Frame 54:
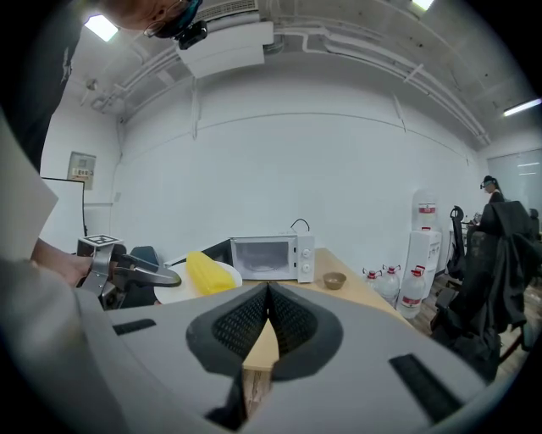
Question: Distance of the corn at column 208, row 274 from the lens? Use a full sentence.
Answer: Looking through the camera, the corn at column 208, row 274 is about 17.9 cm away.

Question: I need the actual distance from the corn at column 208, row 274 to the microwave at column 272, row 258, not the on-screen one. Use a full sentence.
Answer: The corn at column 208, row 274 and the microwave at column 272, row 258 are 46.7 cm apart.

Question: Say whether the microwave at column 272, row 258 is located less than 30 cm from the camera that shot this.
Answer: nope

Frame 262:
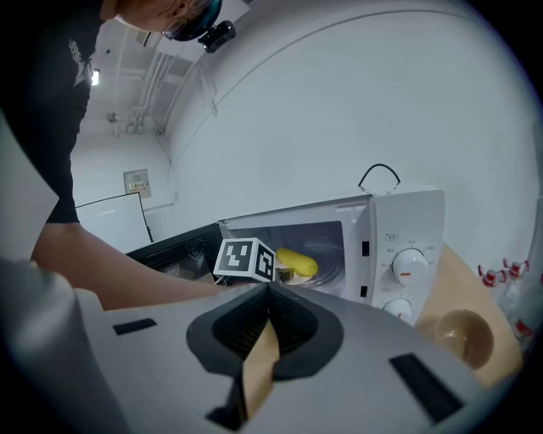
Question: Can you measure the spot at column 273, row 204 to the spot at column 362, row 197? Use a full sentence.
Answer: A string stretched from the spot at column 273, row 204 to the spot at column 362, row 197 would measure 72.4 cm.

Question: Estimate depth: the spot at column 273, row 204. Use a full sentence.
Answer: Measured from the camera, the spot at column 273, row 204 is 84.8 cm away.

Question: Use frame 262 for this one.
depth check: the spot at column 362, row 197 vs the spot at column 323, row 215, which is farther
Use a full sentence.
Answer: Of the spot at column 362, row 197 and the spot at column 323, row 215, the one sitting further away is the spot at column 323, row 215.

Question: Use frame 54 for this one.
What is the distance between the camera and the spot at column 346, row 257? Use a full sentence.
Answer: The range from the camera to the spot at column 346, row 257 is 107.2 cm.

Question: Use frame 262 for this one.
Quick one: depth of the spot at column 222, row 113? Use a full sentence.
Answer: The spot at column 222, row 113 is at a depth of 91.0 cm.

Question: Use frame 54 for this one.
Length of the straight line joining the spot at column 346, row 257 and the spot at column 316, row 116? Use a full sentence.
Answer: Taking depth into account, the spot at column 346, row 257 and the spot at column 316, row 116 are 138.0 cm apart.

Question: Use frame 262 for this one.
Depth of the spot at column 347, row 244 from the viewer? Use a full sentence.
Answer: From the lens, the spot at column 347, row 244 is about 16.1 cm away.

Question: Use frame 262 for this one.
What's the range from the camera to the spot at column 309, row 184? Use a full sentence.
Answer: The spot at column 309, row 184 lies at roughly 67.4 cm from the camera.

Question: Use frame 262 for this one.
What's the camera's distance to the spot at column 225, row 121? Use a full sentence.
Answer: From where the picture was taken, the spot at column 225, row 121 is about 91.1 cm away.

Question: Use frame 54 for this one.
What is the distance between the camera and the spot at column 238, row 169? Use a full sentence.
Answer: The camera depth at the spot at column 238, row 169 is 109.8 cm.

